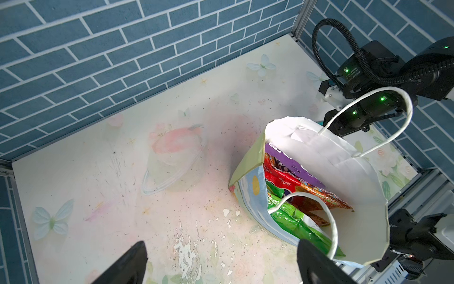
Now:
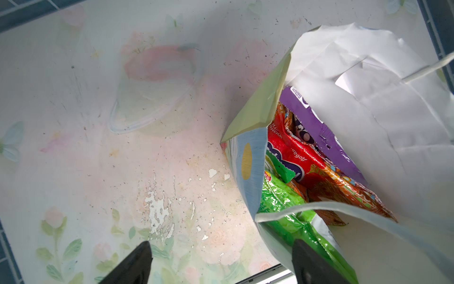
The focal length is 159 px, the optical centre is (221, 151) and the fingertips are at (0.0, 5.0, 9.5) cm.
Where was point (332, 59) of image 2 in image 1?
[285, 128]
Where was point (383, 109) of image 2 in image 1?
[318, 147]
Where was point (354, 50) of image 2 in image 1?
[293, 124]
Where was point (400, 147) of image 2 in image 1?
[336, 164]
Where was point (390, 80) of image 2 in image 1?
[314, 133]
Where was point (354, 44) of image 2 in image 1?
[291, 122]
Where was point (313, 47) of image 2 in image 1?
[274, 126]
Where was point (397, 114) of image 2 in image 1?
[325, 148]
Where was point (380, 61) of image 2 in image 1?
[305, 126]
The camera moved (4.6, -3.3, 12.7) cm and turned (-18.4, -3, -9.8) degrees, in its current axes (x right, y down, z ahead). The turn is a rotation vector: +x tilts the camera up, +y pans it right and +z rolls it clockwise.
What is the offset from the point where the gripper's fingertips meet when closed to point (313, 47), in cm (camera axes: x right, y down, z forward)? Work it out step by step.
In image 1: (274, 126)
Lens distortion: small, but non-square pixels can throw off triangulation
Depth by eye ~ 12.6 cm
Right of the camera ~ 7.3 cm
Down from the camera ~ -7.8 cm
Offset = (right, down, depth) - fingertips = (7.3, -7.8, 12.6) - (0.0, 5.0, 9.5) = (7.3, -12.8, 3.1) cm
Would the fingertips close on that exact spot? no
